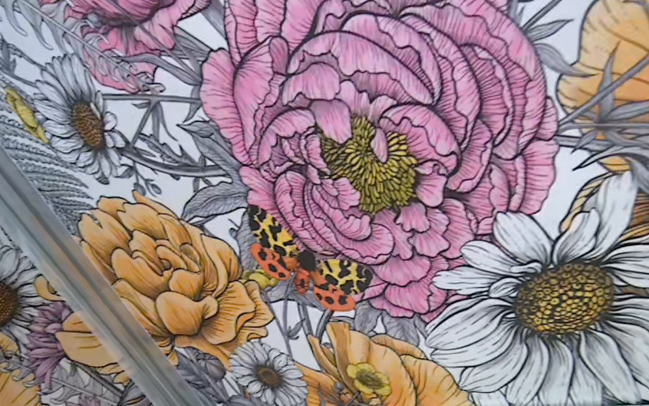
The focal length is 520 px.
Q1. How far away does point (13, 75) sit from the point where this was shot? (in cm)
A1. It's about 68.7 cm away.

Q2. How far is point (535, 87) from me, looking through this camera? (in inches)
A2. 16.2 in from the camera.

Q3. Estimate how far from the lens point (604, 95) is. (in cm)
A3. 38.7 cm, roughly.

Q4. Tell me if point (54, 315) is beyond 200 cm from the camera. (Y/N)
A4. N

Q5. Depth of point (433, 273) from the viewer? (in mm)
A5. It's 534 mm away.

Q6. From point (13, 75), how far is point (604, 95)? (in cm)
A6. ~61.8 cm

